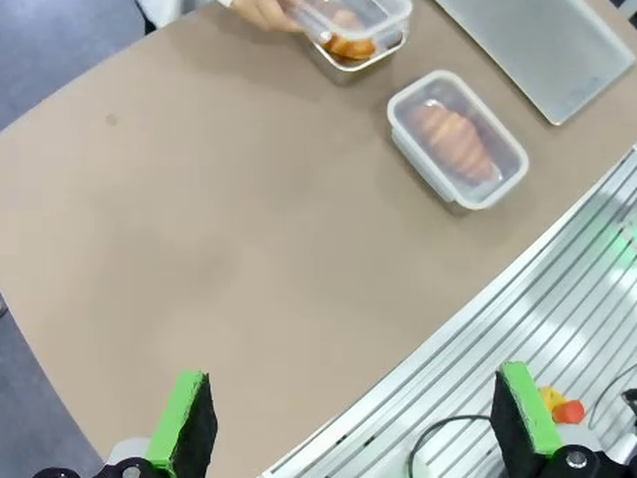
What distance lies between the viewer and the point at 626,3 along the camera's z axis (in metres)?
1.570

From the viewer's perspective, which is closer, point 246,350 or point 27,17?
point 246,350

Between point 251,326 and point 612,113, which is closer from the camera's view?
point 251,326

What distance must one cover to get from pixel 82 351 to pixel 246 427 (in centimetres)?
22.3

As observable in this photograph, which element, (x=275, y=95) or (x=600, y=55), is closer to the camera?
(x=275, y=95)

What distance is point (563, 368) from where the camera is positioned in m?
0.777

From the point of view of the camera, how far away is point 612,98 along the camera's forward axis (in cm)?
77.7

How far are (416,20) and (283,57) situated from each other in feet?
0.770

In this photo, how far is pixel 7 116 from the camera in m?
1.577

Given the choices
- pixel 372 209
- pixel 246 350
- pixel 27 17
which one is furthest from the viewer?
pixel 27 17

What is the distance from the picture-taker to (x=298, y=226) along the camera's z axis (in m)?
0.648

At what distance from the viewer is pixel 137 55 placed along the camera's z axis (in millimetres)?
693

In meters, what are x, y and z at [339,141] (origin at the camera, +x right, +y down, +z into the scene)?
(0.028, -0.134, 0.688)

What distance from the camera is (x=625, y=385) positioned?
780 mm

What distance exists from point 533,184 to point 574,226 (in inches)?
8.66

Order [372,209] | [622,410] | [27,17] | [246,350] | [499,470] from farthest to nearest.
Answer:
1. [27,17]
2. [622,410]
3. [499,470]
4. [372,209]
5. [246,350]

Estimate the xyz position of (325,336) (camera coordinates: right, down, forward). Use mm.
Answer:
(8, 120, 613)

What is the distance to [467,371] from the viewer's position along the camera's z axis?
759mm

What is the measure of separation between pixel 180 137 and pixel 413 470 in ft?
1.910

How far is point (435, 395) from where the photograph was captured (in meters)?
0.743

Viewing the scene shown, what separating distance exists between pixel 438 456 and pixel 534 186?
0.438m

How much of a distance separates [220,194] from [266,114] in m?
0.132

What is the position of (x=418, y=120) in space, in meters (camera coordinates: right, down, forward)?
(0.140, -0.167, 0.690)
